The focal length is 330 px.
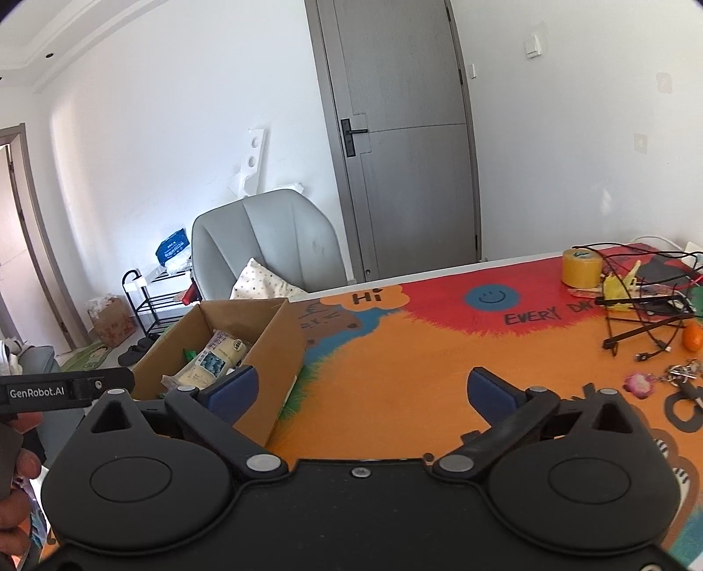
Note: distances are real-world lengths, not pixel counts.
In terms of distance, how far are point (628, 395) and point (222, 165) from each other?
2.144 metres

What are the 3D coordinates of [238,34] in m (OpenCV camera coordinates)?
(-0.751, -1.566, 1.456)

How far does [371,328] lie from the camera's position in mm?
510

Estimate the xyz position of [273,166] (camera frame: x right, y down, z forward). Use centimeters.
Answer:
(-53.5, -74.8, 185.0)

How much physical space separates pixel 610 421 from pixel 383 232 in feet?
6.732

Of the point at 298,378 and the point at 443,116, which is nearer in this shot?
the point at 298,378

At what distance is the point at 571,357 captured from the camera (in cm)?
35.7

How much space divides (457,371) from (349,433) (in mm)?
154

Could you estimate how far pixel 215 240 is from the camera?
929 mm

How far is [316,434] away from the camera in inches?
13.18

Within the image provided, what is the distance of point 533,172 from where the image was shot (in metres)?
1.229

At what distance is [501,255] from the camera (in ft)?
5.909

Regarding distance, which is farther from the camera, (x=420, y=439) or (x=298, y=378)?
(x=298, y=378)

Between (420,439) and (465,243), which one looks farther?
(465,243)

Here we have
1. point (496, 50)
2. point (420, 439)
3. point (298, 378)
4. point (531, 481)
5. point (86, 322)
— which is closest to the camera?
point (531, 481)

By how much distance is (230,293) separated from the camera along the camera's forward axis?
92.9 cm

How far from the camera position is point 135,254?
204.1 cm

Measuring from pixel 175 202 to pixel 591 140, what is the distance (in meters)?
2.290

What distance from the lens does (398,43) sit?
1549 millimetres

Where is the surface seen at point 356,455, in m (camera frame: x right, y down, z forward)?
(-0.004, 0.167, 0.303)

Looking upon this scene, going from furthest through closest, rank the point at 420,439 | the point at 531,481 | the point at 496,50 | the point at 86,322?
the point at 86,322
the point at 496,50
the point at 420,439
the point at 531,481

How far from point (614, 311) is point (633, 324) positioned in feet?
0.148

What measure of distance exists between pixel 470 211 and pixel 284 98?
1378mm
